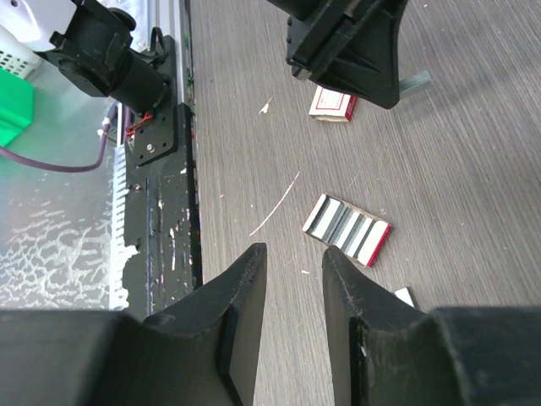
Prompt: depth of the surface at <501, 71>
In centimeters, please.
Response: 28.2

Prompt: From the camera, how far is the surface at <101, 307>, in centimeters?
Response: 44.5

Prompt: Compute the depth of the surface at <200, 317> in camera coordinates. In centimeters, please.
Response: 7.6

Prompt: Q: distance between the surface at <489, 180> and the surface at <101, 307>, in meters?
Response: 0.430

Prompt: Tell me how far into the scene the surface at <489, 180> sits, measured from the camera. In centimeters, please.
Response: 26.2

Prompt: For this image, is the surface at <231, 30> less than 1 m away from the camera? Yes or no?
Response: yes

